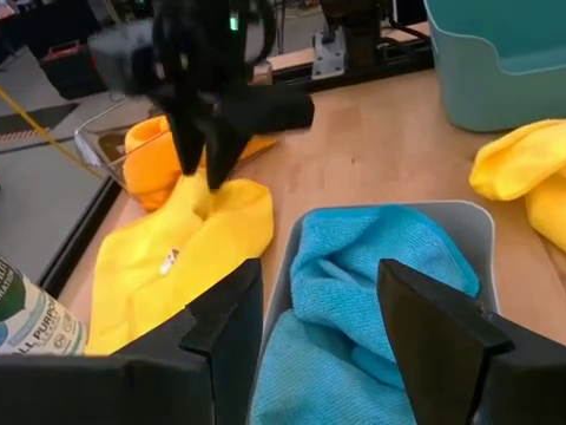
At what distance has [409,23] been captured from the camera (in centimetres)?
63.1

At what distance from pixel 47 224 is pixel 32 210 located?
28.1cm

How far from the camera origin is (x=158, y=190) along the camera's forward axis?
46.7 cm

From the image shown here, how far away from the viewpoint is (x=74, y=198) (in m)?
2.319

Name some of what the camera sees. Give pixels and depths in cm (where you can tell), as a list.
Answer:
- clear basket [101, 149]
- blue towels [367, 283]: 23.9 cm
- orange towels [149, 165]: 45.4 cm

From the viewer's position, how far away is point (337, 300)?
226 millimetres

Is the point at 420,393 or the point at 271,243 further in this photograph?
the point at 271,243

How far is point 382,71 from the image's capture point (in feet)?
1.877

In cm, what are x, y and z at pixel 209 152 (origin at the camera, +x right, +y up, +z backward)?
(-6.0, 4.9, -31.5)

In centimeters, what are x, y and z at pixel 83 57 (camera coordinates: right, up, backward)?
(-173.1, 134.4, -332.5)

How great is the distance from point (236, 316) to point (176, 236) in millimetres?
334

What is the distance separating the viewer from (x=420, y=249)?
0.246 meters

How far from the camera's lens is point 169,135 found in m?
0.454

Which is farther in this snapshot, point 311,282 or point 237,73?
point 237,73

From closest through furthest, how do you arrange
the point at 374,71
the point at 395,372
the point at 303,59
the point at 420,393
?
the point at 420,393
the point at 395,372
the point at 374,71
the point at 303,59

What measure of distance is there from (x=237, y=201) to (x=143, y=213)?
0.511 feet

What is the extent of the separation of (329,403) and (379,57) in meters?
0.522

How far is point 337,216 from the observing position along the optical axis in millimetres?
265
